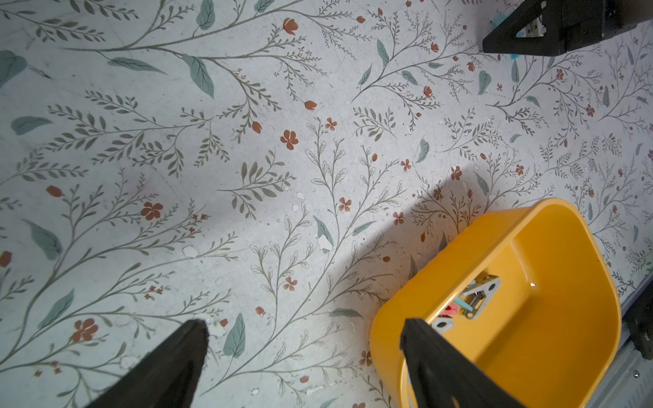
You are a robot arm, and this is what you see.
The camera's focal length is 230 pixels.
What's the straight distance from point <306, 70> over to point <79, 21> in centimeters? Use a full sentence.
The real-world distance between point <306, 70> and point <79, 21> is approximately 18.0 centimeters.
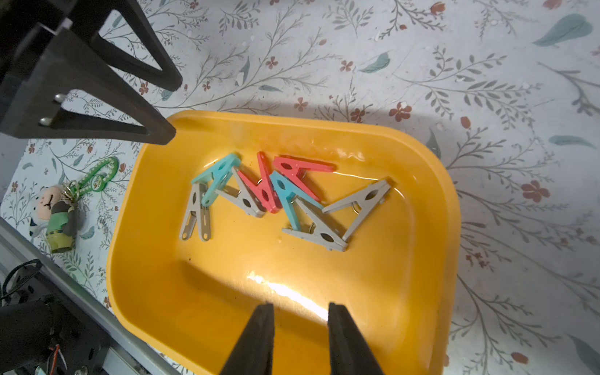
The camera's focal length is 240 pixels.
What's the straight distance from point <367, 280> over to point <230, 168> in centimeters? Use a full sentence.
The real-world distance between point <367, 280> and point <230, 168> is approximately 15.8 centimeters.
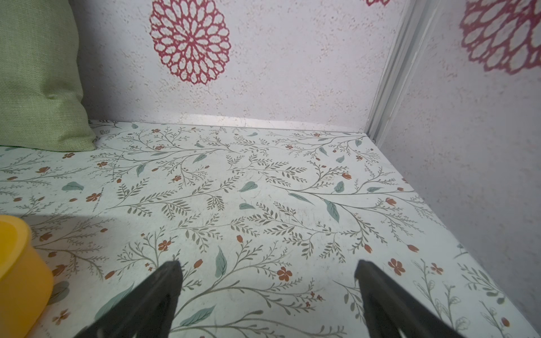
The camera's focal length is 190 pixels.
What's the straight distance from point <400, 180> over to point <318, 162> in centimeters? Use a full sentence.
The real-world distance between point <400, 180> and point <318, 162> is approximately 14.2 centimeters.
